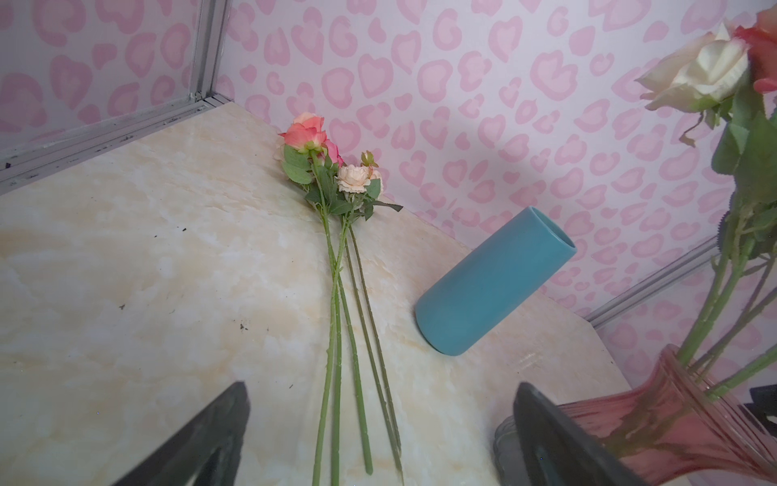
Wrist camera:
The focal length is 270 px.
- After a horizontal mirror of the image, is the blue vase at (506, 269) found to the right or left of the pink vase at (673, 434)?
a. left
b. right
- b
- If this photo were flipped vertically, top to bottom, would the pink vase at (673, 434) be on the right or left side of the blue vase at (506, 269)?
a. left
b. right
- b
- In standard image coordinates, where y grows downward, which of the blue vase at (506, 269) or the pink vase at (673, 434) has the larger y value?
a. the blue vase
b. the pink vase
- b
